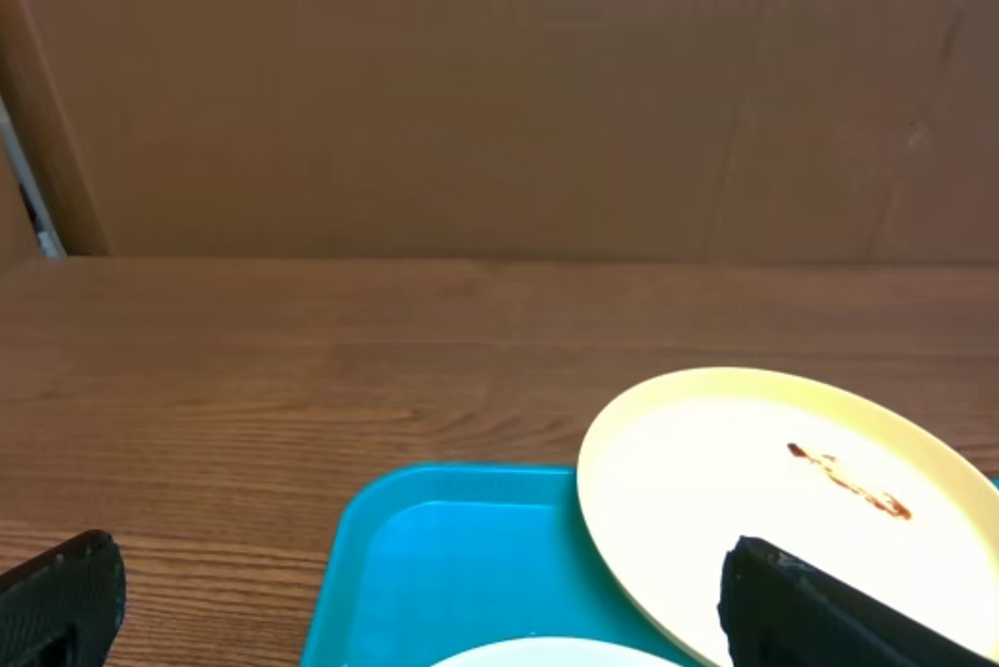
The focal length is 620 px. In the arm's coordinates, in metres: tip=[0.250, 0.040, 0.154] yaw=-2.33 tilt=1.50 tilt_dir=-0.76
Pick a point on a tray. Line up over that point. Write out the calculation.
Tray: pixel (440, 555)
Spot straight below the gripper: below the image
Error right in the image ~ 0.004 m
Error up in the image ~ 0.137 m
Image right, in the arm's axes = (cos(yaw), sin(yaw)) = (cos(-2.33), sin(-2.33)) = (-0.688, -0.725)
Image up, in the arm's axes = (-sin(yaw), cos(yaw)) = (0.725, -0.688)
Move = error right * image right + error up * image up = 0.004 * (-0.688, -0.725) + 0.137 * (0.725, -0.688) = (0.097, -0.097) m
New position = tip + move = (0.250, 0.040) + (0.097, -0.097) = (0.347, -0.057) m
Distance to move = sqrt(0.097**2 + (-0.097)**2) = 0.137 m
Lined up before moving (within 0.02 m)? 0.137 >= 0.02, so no
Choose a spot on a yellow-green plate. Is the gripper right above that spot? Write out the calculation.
Yellow-green plate: pixel (765, 478)
Spot straight below the gripper: below the image
Error right in the image ~ 0.167 m
Error up in the image ~ 0.168 m
Image right, in the arm's axes = (cos(yaw), sin(yaw)) = (cos(-2.33), sin(-2.33)) = (-0.688, -0.725)
Image up, in the arm's axes = (-sin(yaw), cos(yaw)) = (0.725, -0.688)
Move = error right * image right + error up * image up = 0.167 * (-0.688, -0.725) + 0.168 * (0.725, -0.688) = (0.007, -0.237) m
New position = tip + move = (0.250, 0.040) + (0.007, -0.237) = (0.257, -0.197) m
Distance to move = sqrt(0.007**2 + (-0.237)**2) = 0.237 m
Lined up (within 0.02 m)? 0.237 >= 0.02, so no
